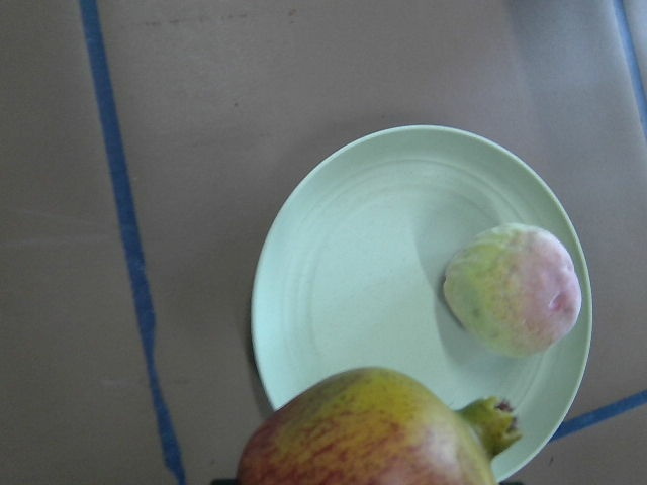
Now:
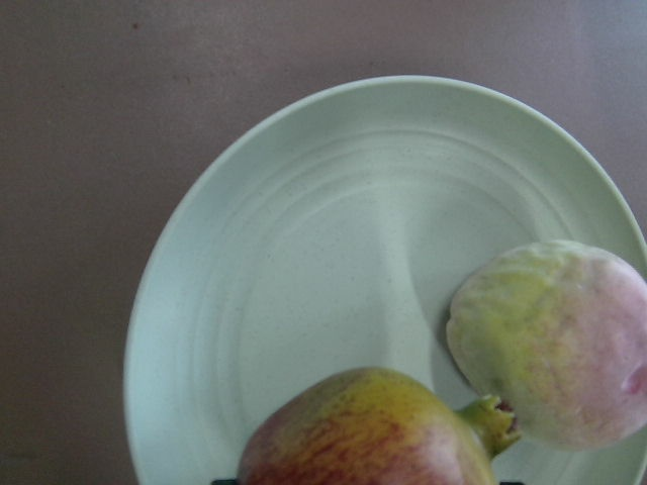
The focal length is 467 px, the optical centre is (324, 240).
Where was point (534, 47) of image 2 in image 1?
[491, 97]
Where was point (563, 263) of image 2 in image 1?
[511, 235]
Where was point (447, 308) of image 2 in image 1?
[443, 274]
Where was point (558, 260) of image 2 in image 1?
[508, 234]
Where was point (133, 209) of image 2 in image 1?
[241, 219]
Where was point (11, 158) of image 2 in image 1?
[167, 191]
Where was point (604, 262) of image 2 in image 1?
[534, 233]
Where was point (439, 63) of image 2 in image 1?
[427, 113]
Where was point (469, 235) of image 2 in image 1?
[455, 226]
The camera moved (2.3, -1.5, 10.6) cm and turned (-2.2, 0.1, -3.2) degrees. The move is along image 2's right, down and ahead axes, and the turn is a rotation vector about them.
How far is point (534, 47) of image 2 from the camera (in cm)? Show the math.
In image 1: (491, 97)
Lens distortion: small
With the camera's turn undone = (491, 97) rotated by (2.2, -0.1, 3.2) degrees = (500, 87)
Shift in y = 87 - 47 = 40 px
Pixels from centre = 87 - 240 = -153 px
Depth = (focal length * move down - pixels from centre * move ahead) / shift = (467 * (-1.5) - (-153) * 10.6) / 40 = (-700.5 - (-1621.8)) / 40 = 921.3 / 40 = 23.0 cm
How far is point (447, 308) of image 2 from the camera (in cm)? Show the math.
In image 1: (443, 274)
Lens distortion: small
With the camera's turn undone = (443, 274) rotated by (2.2, -0.1, 3.2) degrees = (440, 263)
Shift in y = 263 - 308 = -45 px
Pixels from centre = 263 - 240 = 23 px
Depth = (focal length * move down - pixels from centre * move ahead) / shift = (467 * (-1.5) - 23 * 10.6) / (-45) = (-700.5 - 243.8) / (-45) = -944.3 / (-45) = 21.0 cm
